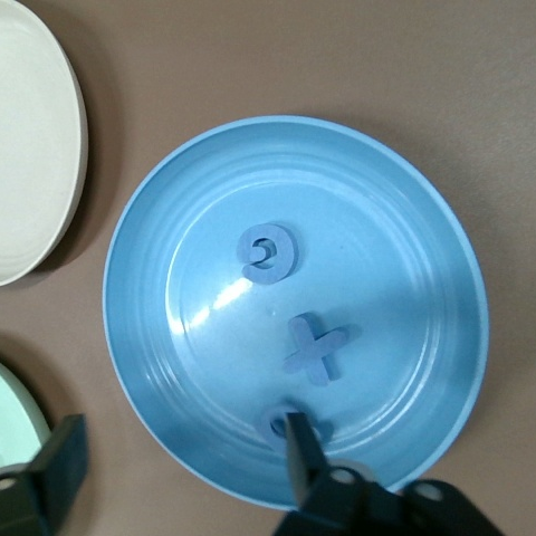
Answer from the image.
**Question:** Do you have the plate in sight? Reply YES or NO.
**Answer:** YES.

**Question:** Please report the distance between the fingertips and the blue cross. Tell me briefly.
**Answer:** 8.2 centimeters away.

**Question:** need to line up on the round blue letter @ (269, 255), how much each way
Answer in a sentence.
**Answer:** I'd say 4.0 centimeters right and 6.0 centimeters up.

